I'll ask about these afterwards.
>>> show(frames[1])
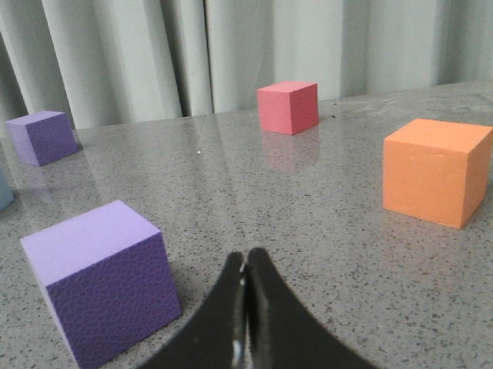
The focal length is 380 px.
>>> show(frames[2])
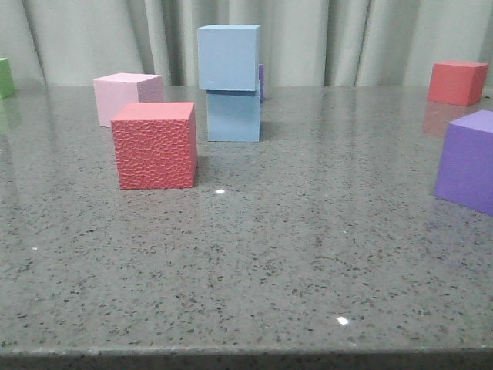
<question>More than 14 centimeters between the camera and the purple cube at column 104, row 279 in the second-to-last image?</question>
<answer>yes</answer>
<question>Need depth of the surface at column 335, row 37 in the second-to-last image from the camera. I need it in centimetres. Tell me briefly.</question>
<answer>Approximately 64.2 centimeters.</answer>
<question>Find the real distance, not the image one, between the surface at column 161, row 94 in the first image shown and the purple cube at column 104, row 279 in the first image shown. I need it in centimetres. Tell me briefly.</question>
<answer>My estimate is 51.9 centimeters.</answer>
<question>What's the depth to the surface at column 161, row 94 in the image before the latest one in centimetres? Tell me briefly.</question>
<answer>Estimated at 66.8 centimeters.</answer>
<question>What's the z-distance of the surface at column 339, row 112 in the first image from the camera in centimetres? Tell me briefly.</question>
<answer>Somewhere near 59.9 centimeters.</answer>
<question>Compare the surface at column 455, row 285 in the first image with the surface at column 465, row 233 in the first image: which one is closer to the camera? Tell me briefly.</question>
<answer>The closer one is the surface at column 455, row 285 in the first image.</answer>
